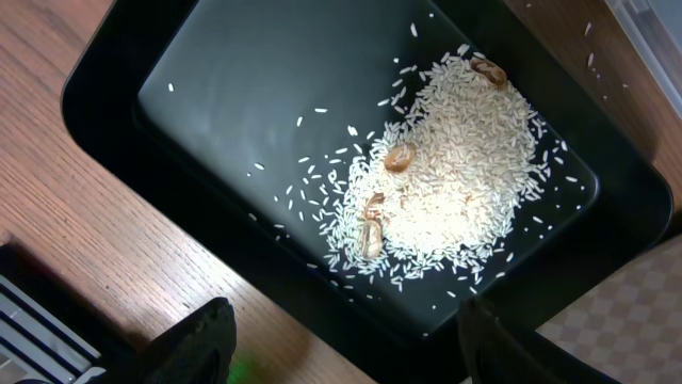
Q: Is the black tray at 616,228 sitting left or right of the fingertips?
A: right
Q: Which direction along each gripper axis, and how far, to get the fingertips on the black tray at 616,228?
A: right 15.1 cm, down 2.9 cm and forward 9.0 cm
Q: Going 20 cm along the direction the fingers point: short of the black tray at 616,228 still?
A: no
